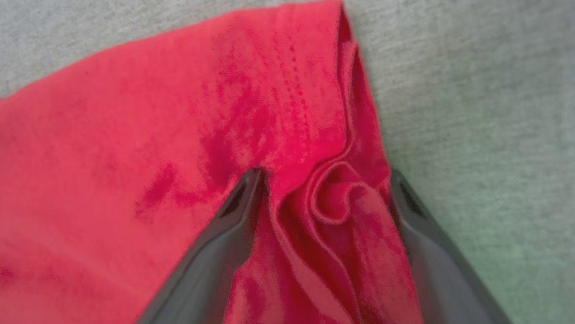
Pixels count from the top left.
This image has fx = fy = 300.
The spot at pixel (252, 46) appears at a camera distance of 9.1 centimetres.
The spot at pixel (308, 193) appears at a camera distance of 9.0 centimetres.
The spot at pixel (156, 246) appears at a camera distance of 11.4 centimetres.
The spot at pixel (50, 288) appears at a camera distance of 13.8 centimetres.
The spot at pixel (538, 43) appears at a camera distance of 6.9 centimetres.
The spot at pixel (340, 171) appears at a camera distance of 8.9 centimetres.
